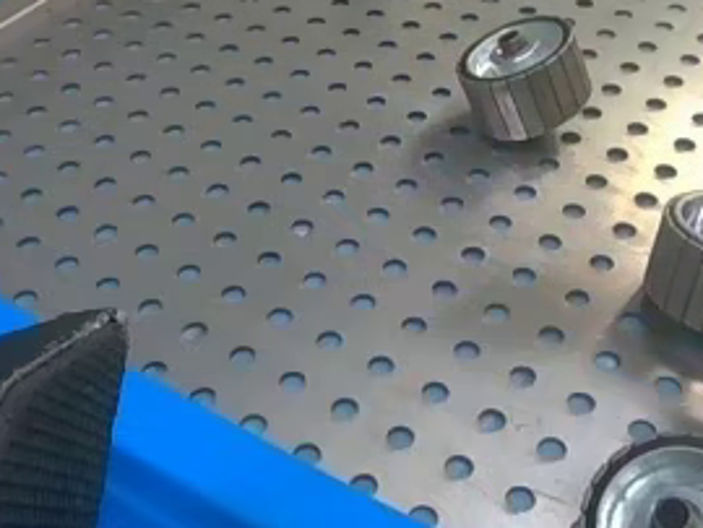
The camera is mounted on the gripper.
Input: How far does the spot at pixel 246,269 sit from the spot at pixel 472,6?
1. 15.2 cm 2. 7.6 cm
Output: 1
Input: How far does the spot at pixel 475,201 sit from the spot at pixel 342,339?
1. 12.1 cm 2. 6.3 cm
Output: 2
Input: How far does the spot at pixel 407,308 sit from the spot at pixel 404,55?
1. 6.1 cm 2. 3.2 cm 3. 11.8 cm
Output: 3
